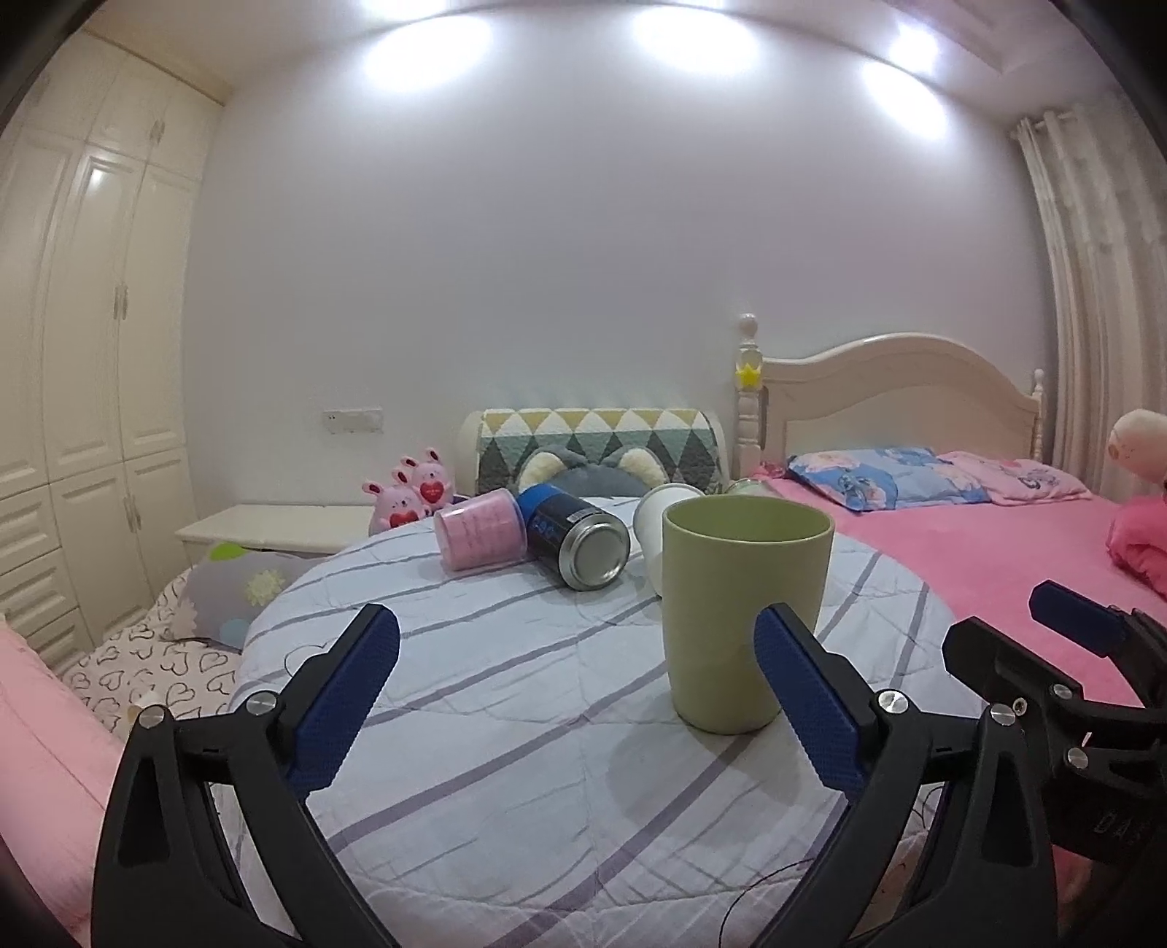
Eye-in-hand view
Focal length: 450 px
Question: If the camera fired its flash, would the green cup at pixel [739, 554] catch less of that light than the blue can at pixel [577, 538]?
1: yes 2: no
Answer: 2

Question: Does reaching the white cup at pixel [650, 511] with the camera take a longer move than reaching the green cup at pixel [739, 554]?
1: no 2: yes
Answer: 2

